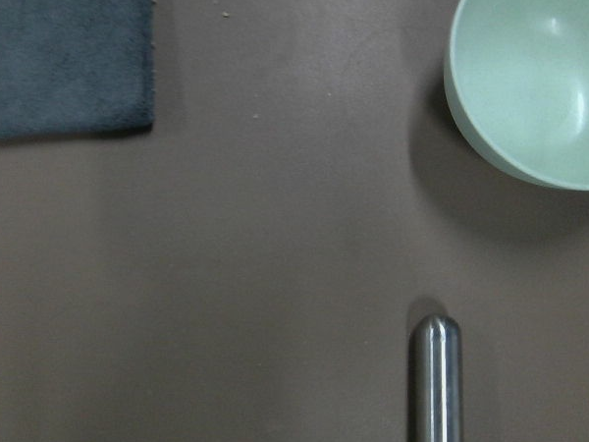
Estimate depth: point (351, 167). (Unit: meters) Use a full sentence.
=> The depth of point (351, 167) is 0.272 meters.
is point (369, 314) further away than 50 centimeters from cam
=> No
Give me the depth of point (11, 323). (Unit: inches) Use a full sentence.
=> In this image, the depth of point (11, 323) is roughly 10.3 inches.
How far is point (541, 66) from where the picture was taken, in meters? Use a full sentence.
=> The camera sees point (541, 66) at a depth of 0.275 meters.
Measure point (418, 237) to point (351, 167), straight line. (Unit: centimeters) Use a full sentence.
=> The vector from point (418, 237) to point (351, 167) has a length of 5.7 centimeters.
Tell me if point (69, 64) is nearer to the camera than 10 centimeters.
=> No
